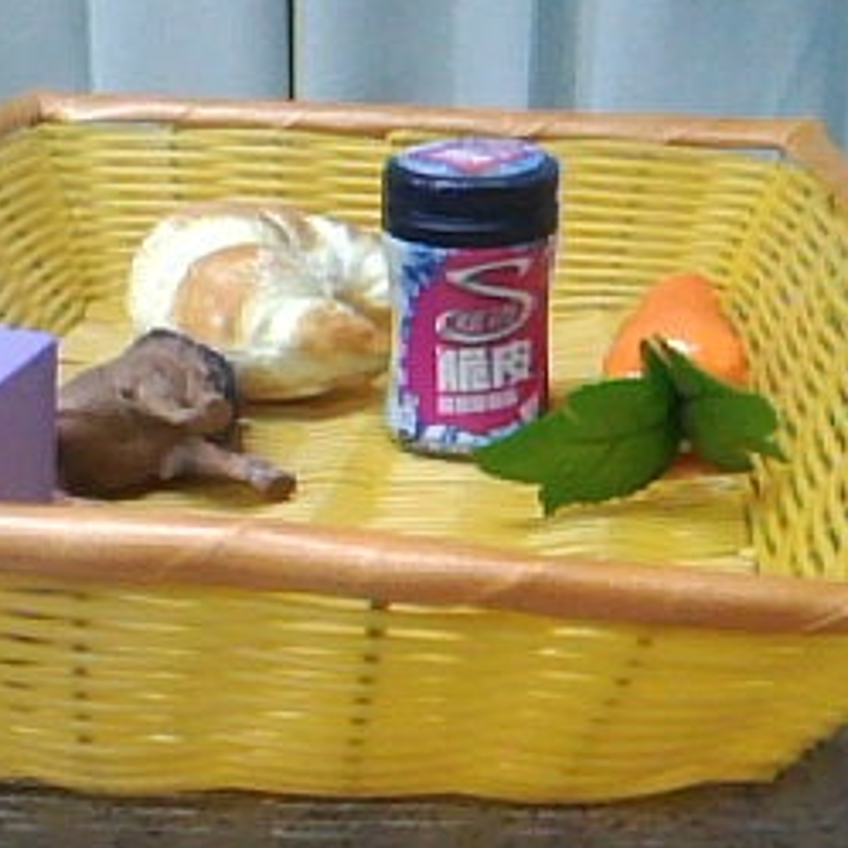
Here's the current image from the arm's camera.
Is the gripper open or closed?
Can't tell; no gripper is visible
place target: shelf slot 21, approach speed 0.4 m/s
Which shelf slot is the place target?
Slot 21
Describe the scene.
A yellow woven basket with a brown rim sits in front of pale blue-grey curtains. Inside are a bread-like item, a small jar with a dark lid, a brown animal-like figure, an orange item with green leaves, and part of a purple block.
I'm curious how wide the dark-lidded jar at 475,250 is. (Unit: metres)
about 0.043 metres
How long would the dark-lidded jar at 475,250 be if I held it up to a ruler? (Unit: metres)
about 0.084 metres
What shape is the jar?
Cylindrical
